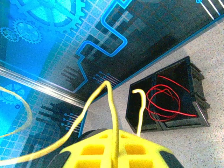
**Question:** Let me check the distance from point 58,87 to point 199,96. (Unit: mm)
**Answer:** It's about 874 millimeters.

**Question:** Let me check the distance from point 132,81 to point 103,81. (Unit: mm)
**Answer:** It's about 206 millimeters.

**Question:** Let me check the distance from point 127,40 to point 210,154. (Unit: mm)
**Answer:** It's about 467 millimeters.

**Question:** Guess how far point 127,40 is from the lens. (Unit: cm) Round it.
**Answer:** Close to 58 centimeters.

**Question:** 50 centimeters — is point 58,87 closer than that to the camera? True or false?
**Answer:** False

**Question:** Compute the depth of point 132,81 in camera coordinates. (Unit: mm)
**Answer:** That's 697 millimeters.

